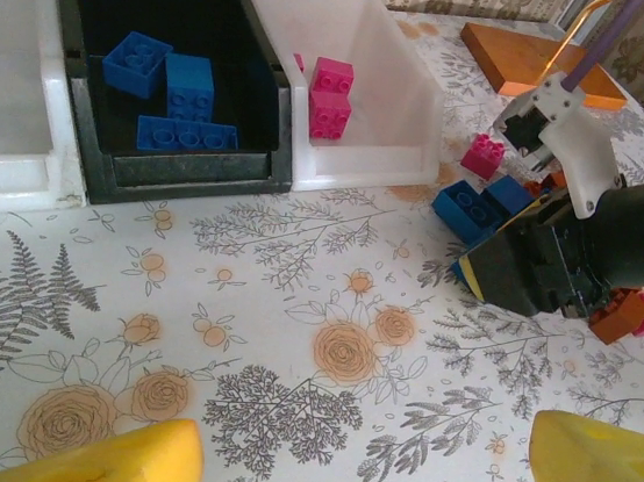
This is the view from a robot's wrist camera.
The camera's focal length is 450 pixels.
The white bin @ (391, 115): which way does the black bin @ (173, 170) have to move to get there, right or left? Right.
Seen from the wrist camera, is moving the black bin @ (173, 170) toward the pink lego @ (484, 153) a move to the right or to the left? Right.
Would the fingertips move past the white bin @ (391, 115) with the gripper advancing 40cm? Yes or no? Yes.
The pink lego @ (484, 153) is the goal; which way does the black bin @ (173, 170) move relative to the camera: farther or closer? Farther.
